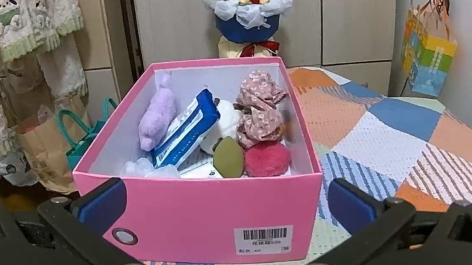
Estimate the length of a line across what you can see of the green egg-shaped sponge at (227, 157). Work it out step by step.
Actual size ≈ 3.7 cm
Edge pixels: (213, 157), (243, 157)
Apparent size = 243 - 213 = 30 px
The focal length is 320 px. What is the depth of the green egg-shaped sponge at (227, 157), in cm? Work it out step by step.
Depth = focal length * actual size / apparent size = 320 * 3.7 / 30 = 39.5 cm
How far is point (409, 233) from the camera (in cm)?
7.9
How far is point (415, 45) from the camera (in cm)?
87.0
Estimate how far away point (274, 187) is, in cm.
22.5
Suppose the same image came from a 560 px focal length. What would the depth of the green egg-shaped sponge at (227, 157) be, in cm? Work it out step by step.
Depth = focal length * actual size / apparent size = 560 * 3.7 / 30 = 69.1 cm
